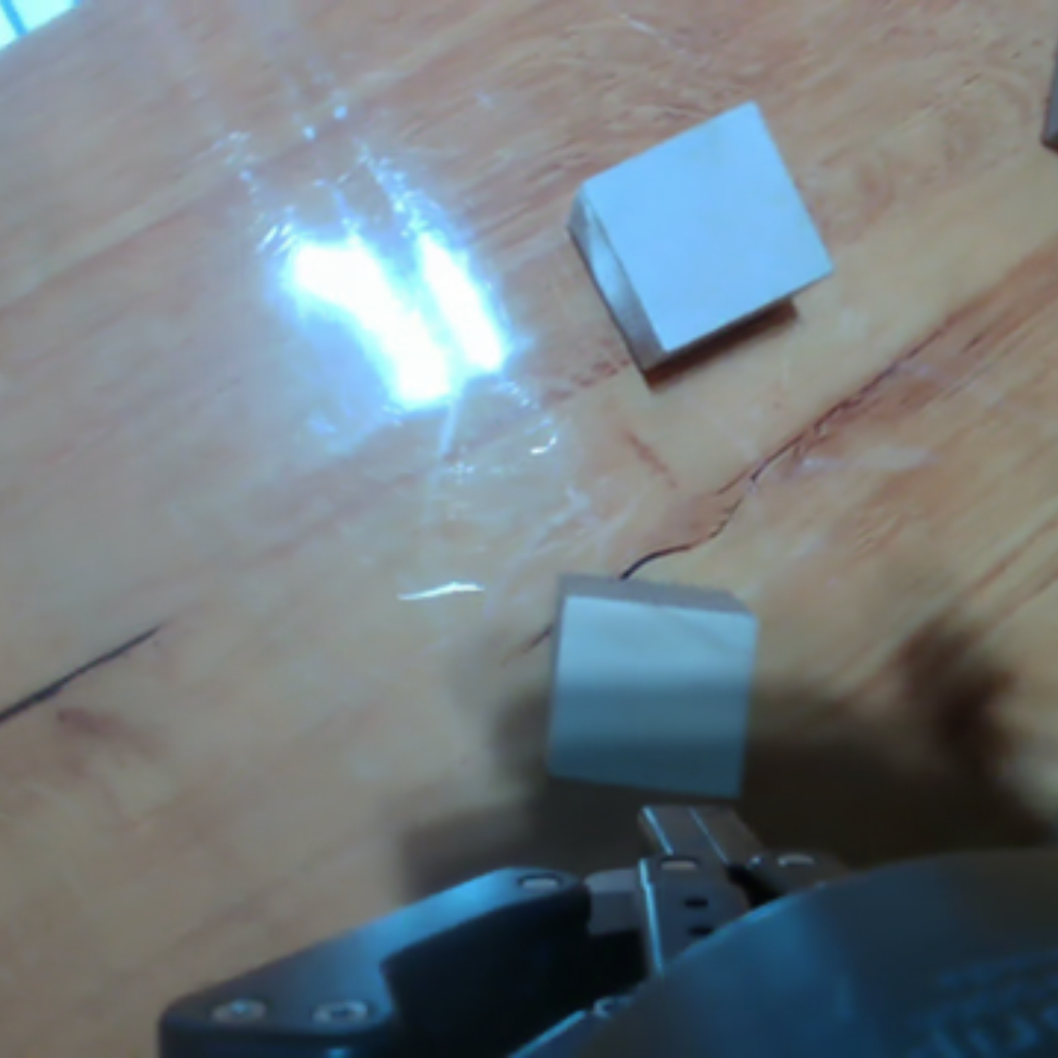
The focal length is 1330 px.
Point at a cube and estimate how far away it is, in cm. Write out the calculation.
Pixel: (656, 642)
Endpoints: (554, 677), (747, 696)
Size in the image = sqrt((747 - 554)^2 + (696 - 677)^2) = 194 px
Real size: about 5.0 cm
Depth = focal length * real size / size in the image = 1330 * 5.0 / 194 = 34.3 cm
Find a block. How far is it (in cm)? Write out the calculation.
Pixel: (695, 233)
Endpoints: (653, 147), (740, 320)
Size in the image = sqrt((740 - 653)^2 + (320 - 147)^2) = 194 px
Real size: about 4.9 cm
Depth = focal length * real size / size in the image = 1330 * 4.9 / 194 = 33.6 cm
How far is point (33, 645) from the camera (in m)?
0.39
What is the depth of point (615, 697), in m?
0.34
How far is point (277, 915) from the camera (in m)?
0.39
